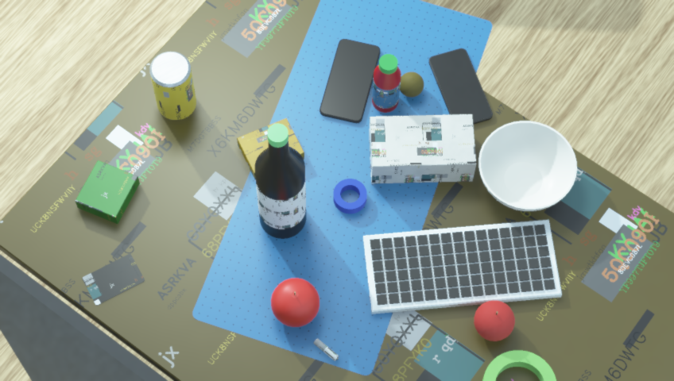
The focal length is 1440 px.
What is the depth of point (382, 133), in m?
2.317
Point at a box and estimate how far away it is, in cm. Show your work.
Position in the image: (107, 192)
Edges: (95, 214), (119, 169)
Span in the image = √((119 - 95)² + (214 - 169)²) = 51 px
True span ≈ 8.4 cm
Distance = focal length · true span / span in the image = 1440 · 8.4 / 51 = 237.2 cm
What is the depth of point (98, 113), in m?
3.261
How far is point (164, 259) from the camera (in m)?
2.293
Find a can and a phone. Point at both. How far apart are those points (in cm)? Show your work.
Can: at (173, 85), depth ≈ 228.9 cm
Phone: at (350, 81), depth ≈ 242.2 cm
Difference across the image ≈ 28.3 cm
Depth difference = 242.2 - 228.9 = 13.3 cm
Straight-line distance = √(difference across the image² + depth difference²) = √(28.3² + 13.3²) = 31.3 cm
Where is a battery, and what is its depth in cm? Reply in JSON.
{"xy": [326, 349], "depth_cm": 222.1}
